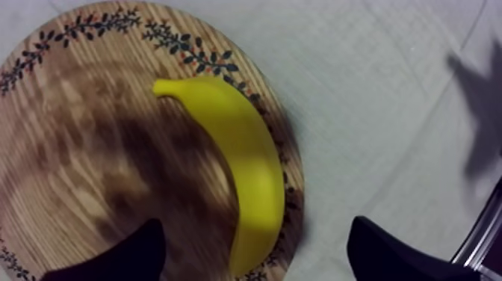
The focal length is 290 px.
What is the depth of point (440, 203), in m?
0.249
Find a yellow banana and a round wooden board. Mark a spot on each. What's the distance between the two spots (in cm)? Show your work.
Yellow banana: at (246, 161), depth: about 20.1 cm
Round wooden board: at (83, 149), depth: about 21.4 cm
Offset in the image plane: about 13.8 cm
Depth offset = 21.4 - 20.1 = 1.3 cm
Straight-line distance = sqrt(offset in the image plane^2 + depth offset^2) = sqrt(13.8^2 + 1.3^2) = 13.9 cm
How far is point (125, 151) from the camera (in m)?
0.218
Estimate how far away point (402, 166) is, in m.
0.241
